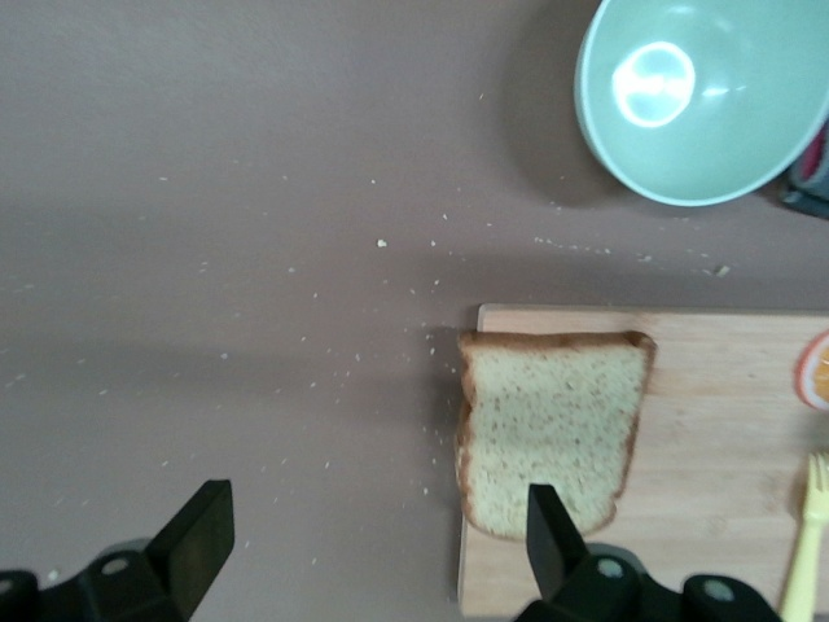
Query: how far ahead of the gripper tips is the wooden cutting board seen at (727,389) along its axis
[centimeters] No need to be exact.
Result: about 15 centimeters
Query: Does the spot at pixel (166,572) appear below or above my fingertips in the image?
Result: below
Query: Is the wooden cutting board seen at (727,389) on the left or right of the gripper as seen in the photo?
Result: right
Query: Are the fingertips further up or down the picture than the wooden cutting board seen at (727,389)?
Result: down
